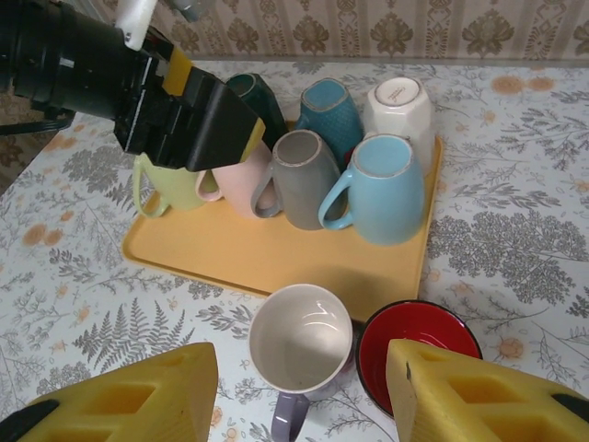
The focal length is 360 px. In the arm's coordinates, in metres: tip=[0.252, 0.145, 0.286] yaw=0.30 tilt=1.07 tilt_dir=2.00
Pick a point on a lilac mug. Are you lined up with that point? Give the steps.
Lilac mug: at (304, 343)
Where the gripper would land if lowered straight down: (372, 438)
Offset right in the picture ≈ -0.057 m
Offset up in the picture ≈ 0.083 m
Picture right, in the arm's axes = (cos(yaw), sin(yaw)) = (cos(0.30), sin(0.30)) = (0.955, 0.296)
Picture up, in the arm's axes = (-sin(yaw), cos(yaw)) = (-0.296, 0.955)
Move = offset right × picture right + offset up × picture up = -0.057 × (0.955, 0.296) + 0.083 × (-0.296, 0.955) = (-0.079, 0.062) m
New position = tip + move = (0.252, 0.145) + (-0.079, 0.062) = (0.173, 0.207) m
Length of the move = √((-0.079)² + 0.062²) = 0.100 m
Lined up (within 0.02 m)? 0.100 ≥ 0.02, so no
